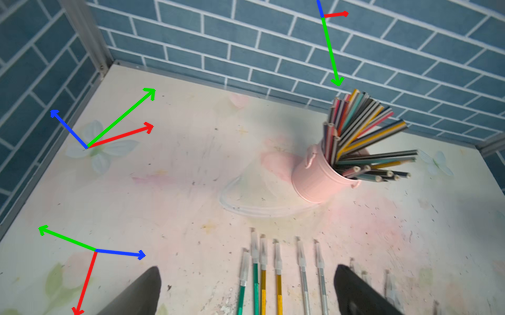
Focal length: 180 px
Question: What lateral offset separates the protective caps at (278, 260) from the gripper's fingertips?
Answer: Laterally, the protective caps at (278, 260) lies away from the gripper tips by 5 centimetres to the right.

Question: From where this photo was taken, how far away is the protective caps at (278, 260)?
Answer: The protective caps at (278, 260) is at a depth of 30 centimetres.

